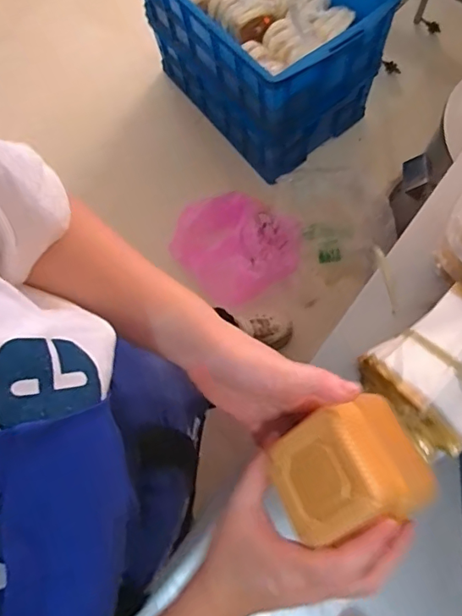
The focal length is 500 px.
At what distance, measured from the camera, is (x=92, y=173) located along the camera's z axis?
1.846 m

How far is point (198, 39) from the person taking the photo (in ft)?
4.033

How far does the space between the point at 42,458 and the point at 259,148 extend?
1246mm

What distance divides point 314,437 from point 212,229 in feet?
3.645

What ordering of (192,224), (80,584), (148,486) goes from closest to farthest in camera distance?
(80,584) < (148,486) < (192,224)

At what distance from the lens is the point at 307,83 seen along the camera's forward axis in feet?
3.699

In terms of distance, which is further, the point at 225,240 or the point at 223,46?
the point at 225,240

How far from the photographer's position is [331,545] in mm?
347

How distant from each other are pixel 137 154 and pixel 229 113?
18.77 inches

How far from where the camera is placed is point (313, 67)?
42.00 inches

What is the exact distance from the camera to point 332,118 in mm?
1412

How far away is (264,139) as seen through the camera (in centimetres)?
127.8

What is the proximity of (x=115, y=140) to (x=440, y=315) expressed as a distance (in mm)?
1538

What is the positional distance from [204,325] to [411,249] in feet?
1.185

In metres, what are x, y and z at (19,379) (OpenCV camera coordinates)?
(-0.092, 0.029, 0.230)

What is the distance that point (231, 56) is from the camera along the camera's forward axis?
1.128 m

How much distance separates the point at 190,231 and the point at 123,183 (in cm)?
60.7

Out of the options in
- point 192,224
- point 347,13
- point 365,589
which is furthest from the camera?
point 192,224

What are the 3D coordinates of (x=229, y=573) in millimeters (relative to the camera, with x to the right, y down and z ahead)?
(1, 186, 384)

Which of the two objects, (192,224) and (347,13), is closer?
(347,13)

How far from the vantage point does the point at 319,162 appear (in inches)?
59.84

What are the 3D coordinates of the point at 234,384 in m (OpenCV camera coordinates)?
(0.004, 0.055, 0.389)

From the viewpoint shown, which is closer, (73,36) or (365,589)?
(365,589)
